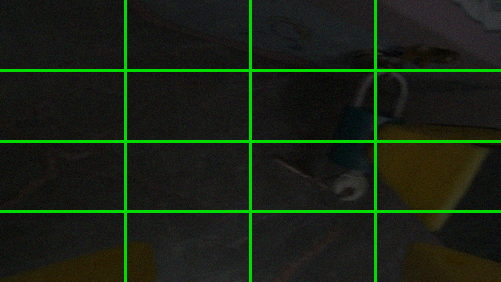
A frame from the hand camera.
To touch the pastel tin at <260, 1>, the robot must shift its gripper 5 mm to the left, 63 mm up and 31 mm forward.
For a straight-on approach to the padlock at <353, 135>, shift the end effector 29 mm to the right and 13 mm up.
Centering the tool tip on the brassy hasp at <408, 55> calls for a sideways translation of 44 mm to the right.
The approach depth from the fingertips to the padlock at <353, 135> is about 50 mm.
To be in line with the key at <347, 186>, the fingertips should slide 30 mm to the right.
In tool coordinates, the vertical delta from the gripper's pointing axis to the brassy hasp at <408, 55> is 45 mm up.
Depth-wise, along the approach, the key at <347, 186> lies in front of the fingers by 54 mm.
